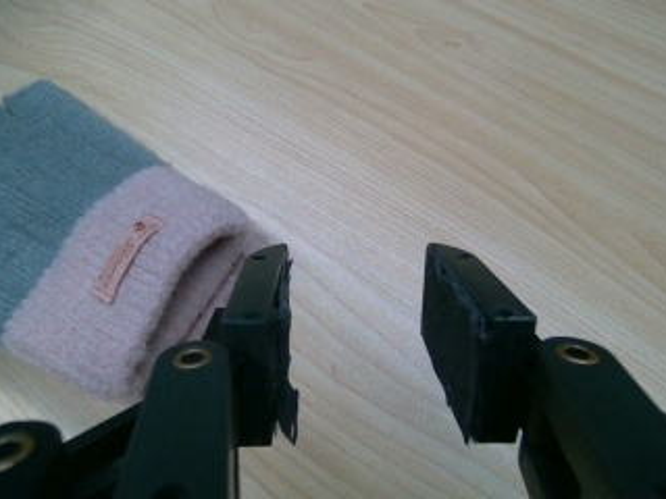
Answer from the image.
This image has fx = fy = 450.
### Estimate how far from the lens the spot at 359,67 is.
0.255 metres

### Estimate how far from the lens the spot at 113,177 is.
0.198 metres

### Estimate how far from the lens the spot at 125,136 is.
0.213 metres

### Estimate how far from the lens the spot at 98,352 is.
0.139 metres

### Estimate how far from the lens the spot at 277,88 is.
0.243 metres

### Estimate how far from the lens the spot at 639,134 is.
0.246 metres

